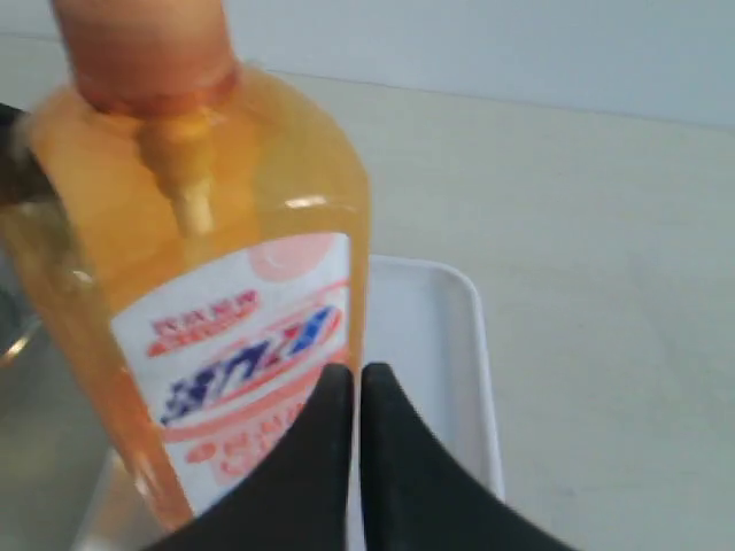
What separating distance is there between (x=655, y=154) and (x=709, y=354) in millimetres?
245

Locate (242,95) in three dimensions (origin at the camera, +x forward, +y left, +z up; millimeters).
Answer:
(141, 30, 39)

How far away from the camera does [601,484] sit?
31.0 cm

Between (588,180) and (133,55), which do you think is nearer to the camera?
(133,55)

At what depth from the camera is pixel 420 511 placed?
6.7cm

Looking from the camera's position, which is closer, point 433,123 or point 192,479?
point 192,479

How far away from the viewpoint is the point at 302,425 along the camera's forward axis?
89mm

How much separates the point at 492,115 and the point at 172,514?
49.2 cm

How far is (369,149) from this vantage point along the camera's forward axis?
1.737 ft

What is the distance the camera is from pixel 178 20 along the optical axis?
11.7cm

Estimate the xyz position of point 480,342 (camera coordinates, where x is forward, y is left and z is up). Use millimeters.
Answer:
(365, -74, -58)

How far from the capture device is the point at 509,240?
451 millimetres

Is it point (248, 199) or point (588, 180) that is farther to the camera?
point (588, 180)

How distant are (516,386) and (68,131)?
0.293 metres

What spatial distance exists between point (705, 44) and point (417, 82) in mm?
273

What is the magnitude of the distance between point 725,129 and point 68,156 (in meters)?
0.651

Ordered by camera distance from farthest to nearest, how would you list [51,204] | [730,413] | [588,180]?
[588,180]
[730,413]
[51,204]

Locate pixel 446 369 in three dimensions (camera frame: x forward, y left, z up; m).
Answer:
(0.356, -0.051, -0.074)

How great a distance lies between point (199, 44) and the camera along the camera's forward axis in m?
0.121

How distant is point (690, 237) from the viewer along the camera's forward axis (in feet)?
1.532

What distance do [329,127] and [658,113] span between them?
0.344 metres

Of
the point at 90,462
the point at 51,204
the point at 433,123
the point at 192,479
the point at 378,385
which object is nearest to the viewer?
the point at 378,385

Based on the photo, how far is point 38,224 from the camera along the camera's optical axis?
131mm
